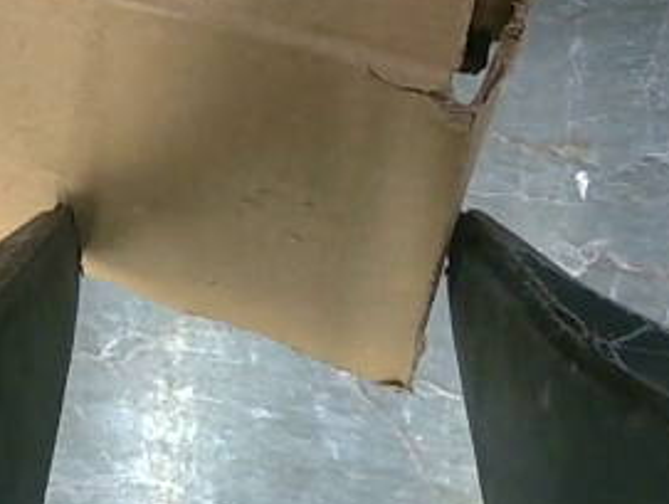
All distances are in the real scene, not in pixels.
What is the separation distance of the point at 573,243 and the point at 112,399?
139 millimetres

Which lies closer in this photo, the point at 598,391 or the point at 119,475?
the point at 598,391

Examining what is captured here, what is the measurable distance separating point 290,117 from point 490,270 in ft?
0.106

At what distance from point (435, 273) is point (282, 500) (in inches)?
6.42

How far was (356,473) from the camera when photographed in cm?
27.3

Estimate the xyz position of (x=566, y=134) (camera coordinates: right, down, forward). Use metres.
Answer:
(0.049, -0.025, 0.206)

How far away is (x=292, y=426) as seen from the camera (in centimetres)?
27.0

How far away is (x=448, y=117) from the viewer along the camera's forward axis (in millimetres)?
124

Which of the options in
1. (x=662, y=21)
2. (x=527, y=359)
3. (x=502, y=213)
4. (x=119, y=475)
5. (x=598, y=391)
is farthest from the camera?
(x=119, y=475)

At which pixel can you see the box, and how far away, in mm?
[248, 198], 136 mm

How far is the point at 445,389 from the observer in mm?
251

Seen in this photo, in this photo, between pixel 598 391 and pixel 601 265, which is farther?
pixel 601 265

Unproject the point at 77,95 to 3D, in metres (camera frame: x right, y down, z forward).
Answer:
(-0.036, -0.022, 0.130)

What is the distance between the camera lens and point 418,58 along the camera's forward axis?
120mm

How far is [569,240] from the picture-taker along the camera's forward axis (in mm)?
220

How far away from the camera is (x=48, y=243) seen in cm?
12.9

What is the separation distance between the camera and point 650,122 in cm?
20.0
